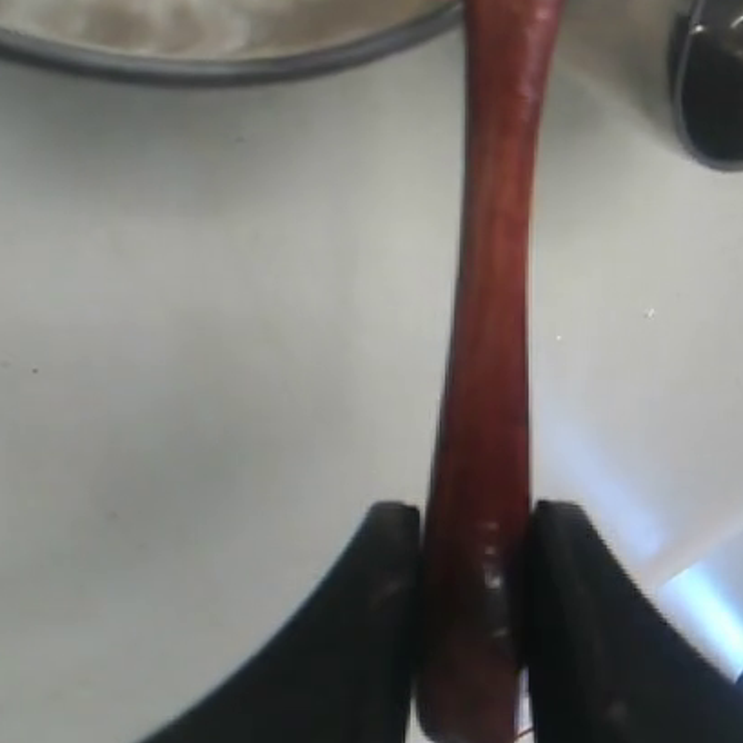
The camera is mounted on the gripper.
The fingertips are 11.6 cm off the table.
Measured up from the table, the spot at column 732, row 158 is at 7.6 cm.
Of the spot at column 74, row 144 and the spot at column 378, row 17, the spot at column 74, row 144 is lower.
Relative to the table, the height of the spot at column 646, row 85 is 7.0 cm.
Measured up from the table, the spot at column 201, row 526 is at 0.0 cm.
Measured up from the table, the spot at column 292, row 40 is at 6.6 cm.
